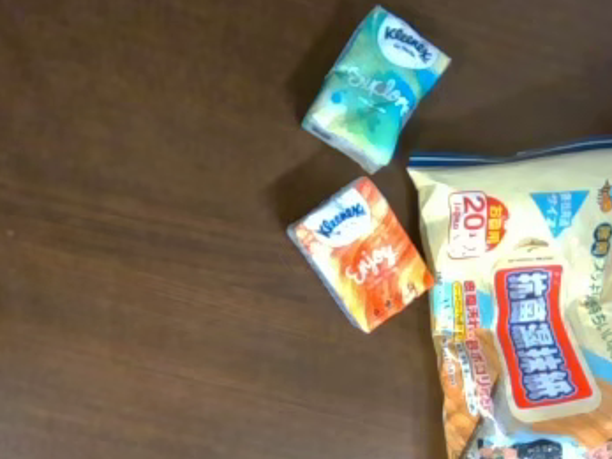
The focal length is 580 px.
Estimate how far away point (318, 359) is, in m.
0.351
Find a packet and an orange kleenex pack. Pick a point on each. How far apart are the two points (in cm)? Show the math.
Packet: pixel (526, 216), depth ≈ 32.5 cm
Orange kleenex pack: pixel (353, 244), depth ≈ 32.0 cm
Offset across the image ≈ 10.1 cm
Depth offset = 32.5 − 32.0 = 0.5 cm
Total distance = √(offset across the image² + depth offset²) = √(10.1² + 0.5²) = 10.1 cm
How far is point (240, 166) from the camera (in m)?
0.338
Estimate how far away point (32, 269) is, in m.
0.329
